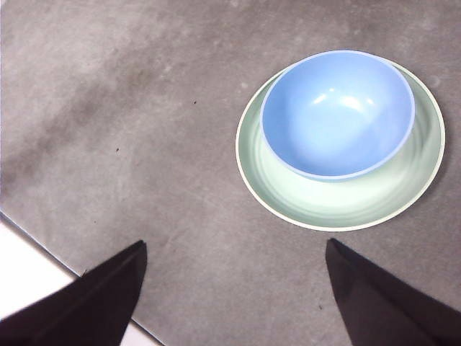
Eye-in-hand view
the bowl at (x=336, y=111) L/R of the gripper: right
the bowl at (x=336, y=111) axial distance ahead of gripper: 258 mm
